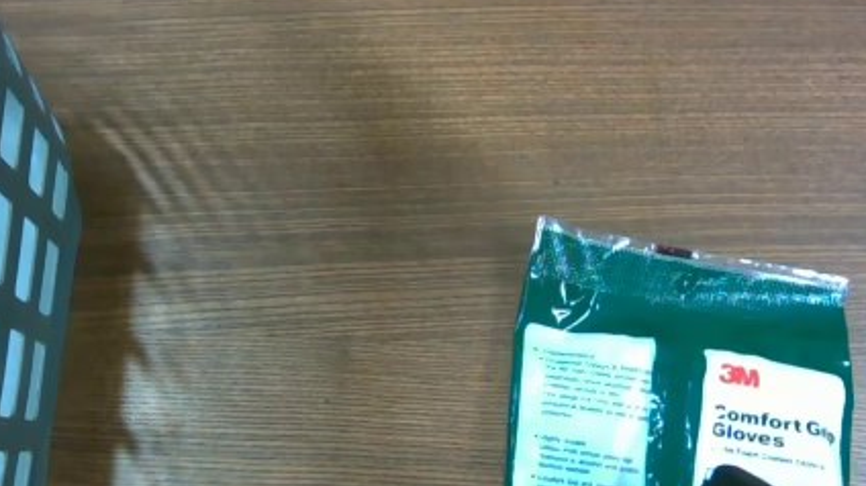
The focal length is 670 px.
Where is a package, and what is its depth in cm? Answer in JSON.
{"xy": [681, 374], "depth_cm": 26.0}
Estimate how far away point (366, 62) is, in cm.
31.6
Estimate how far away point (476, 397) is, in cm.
27.3
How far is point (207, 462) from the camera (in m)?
0.267
